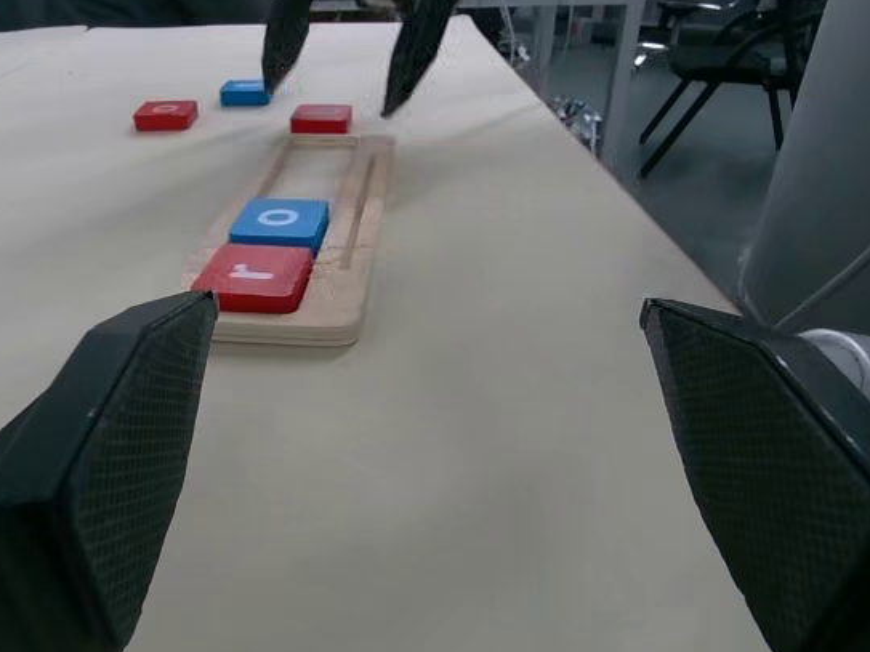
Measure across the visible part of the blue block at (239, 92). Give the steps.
Physical size ≈ 2.9 cm
Edge pixels: (220, 92), (266, 92)
Apparent size = 266 − 220 = 46 px
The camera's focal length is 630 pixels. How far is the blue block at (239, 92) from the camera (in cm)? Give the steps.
Depth = focal length × physical size / apparent size = 630 × 2.9 / 46 = 39.7 cm
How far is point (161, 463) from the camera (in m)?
0.076
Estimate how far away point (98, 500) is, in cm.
6.1
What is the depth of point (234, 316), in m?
0.188
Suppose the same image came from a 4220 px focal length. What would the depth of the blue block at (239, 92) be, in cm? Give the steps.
Depth = focal length × physical size / apparent size = 4220 × 2.9 / 46 = 266.0 cm
